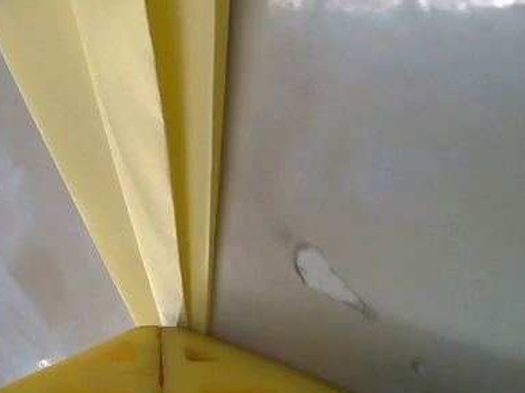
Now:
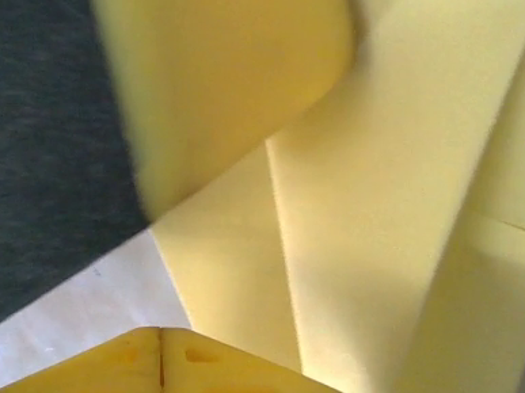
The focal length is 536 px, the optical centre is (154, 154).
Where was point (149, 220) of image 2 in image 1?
moved
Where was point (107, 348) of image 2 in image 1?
on the gripper
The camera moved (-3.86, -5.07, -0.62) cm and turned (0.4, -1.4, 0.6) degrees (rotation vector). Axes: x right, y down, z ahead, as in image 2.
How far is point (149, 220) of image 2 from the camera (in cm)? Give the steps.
Match in image 1: it moved, so can't triangulate
Depth by eye ≈ 5.9 cm
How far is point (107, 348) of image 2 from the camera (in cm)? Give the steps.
Match in image 1: it moves with the camera, so can't triangulate
Depth by eye ≈ 8.1 cm
